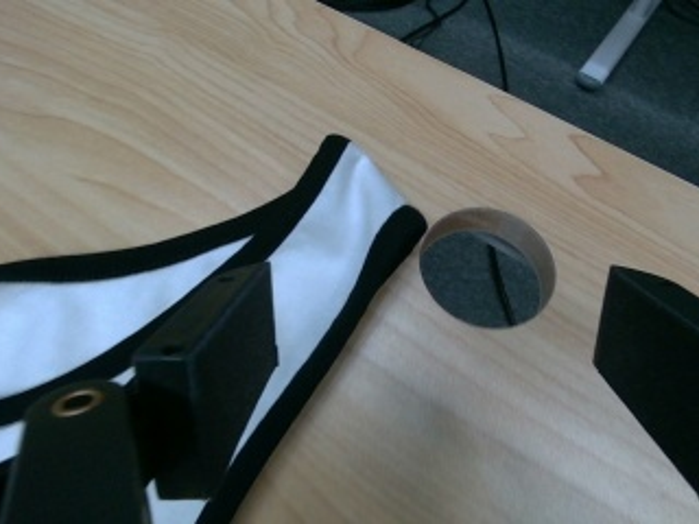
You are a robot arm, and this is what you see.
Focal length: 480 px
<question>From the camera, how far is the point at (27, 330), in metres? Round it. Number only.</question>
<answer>0.16</answer>
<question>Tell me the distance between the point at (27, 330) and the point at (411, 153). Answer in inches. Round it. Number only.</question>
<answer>6</answer>
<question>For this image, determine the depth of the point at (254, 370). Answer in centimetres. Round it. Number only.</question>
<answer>9</answer>
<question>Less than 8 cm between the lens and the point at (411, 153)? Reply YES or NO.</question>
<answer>NO</answer>
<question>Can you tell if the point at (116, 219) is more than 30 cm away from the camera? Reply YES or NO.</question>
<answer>NO</answer>
